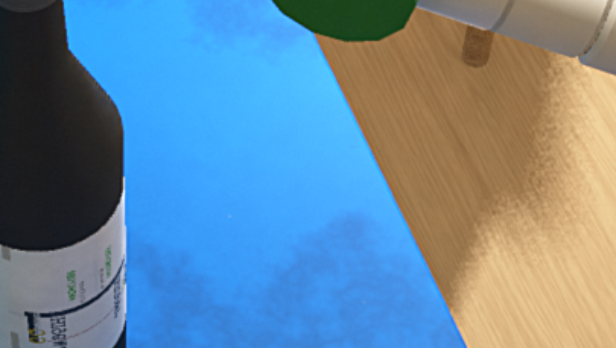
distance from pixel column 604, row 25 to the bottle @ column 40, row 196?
0.260 meters

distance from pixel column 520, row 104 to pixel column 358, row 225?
0.907 meters

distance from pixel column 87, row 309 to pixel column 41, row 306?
0.025 meters

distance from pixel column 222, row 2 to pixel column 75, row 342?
0.294 meters

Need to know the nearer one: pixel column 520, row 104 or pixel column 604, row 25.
Pixel column 604, row 25

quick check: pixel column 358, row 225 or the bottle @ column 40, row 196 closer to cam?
The bottle @ column 40, row 196

